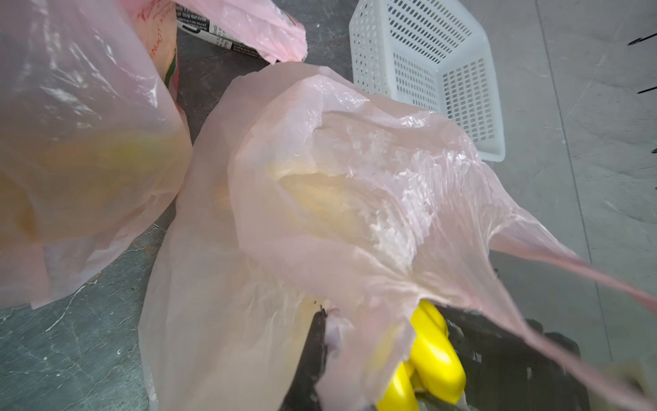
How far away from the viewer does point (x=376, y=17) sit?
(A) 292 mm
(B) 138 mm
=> A
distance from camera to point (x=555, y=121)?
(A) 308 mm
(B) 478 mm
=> B
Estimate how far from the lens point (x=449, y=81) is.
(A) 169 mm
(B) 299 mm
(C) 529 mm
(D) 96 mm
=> C
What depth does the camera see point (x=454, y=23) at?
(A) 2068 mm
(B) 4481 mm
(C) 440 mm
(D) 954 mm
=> C
